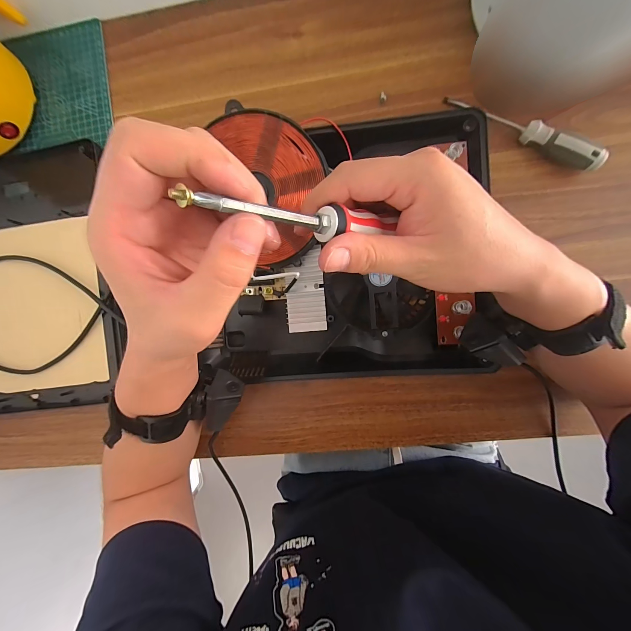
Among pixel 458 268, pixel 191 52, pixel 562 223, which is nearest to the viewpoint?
pixel 458 268

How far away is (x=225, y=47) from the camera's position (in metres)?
0.371

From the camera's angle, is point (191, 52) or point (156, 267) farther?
point (191, 52)

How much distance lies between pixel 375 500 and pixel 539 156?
0.436 meters

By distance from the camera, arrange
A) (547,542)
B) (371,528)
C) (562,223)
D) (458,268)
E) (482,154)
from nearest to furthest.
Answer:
(458,268)
(547,542)
(371,528)
(482,154)
(562,223)

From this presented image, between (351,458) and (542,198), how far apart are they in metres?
0.419

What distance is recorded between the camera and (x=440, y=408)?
0.343 m

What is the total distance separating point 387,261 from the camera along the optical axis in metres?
0.158

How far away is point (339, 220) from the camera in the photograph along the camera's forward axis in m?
0.155

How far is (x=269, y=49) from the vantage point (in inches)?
14.42

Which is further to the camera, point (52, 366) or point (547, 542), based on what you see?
point (52, 366)

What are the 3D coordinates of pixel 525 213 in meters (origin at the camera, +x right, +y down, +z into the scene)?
(0.255, -0.124, 0.343)

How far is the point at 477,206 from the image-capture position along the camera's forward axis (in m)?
0.150

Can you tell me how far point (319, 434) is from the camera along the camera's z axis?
0.358m

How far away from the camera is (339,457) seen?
42.4 centimetres

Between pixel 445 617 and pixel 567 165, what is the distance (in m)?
0.436

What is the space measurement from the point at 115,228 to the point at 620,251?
49.2 cm

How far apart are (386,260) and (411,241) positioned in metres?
0.019

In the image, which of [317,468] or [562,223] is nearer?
[562,223]

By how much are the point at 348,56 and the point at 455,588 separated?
53.2 cm

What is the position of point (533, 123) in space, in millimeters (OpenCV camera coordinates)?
(246, -217, 319)

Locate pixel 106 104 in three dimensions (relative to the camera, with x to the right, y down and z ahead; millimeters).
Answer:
(-283, -287, 384)

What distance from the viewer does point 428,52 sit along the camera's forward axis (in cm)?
34.8
